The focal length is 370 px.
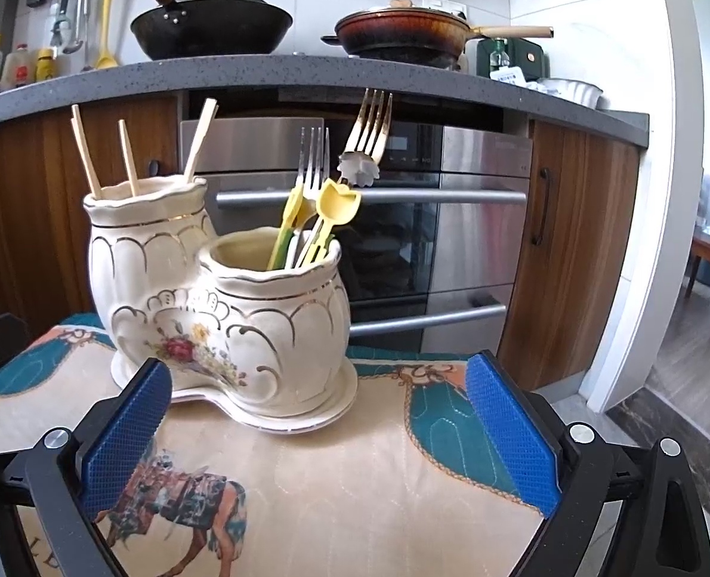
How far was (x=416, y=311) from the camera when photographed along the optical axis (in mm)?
655

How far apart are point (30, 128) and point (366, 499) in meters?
0.60

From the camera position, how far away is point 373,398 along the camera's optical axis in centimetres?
26.2

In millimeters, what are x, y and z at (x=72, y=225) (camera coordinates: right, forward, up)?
(-414, 418, 84)

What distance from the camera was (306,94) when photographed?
55.2cm

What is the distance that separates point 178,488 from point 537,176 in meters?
0.71

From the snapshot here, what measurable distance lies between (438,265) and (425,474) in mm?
466

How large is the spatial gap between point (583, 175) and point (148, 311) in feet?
2.67

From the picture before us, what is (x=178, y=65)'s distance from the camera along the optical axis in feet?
1.19

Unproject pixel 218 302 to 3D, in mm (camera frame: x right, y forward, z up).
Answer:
(-71, 183, -8)

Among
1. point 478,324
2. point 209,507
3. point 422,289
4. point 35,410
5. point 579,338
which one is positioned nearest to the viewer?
point 209,507

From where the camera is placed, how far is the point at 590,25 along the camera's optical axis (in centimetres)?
70.2

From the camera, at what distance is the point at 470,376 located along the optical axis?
112 millimetres

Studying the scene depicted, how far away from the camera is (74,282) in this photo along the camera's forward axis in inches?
17.75

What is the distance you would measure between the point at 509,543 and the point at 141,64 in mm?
581

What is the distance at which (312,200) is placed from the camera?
233 mm

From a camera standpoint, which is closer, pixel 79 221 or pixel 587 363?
pixel 79 221

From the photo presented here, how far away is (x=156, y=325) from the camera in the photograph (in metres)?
0.19

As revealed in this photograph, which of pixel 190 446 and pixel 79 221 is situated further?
pixel 79 221

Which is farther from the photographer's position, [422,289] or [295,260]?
[422,289]

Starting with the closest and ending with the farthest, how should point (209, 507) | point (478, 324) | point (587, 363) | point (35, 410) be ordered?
point (209, 507) < point (35, 410) < point (478, 324) < point (587, 363)

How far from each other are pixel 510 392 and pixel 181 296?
0.569 feet

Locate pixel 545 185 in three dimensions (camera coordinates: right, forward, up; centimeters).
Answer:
(37.7, 63.3, 19.1)
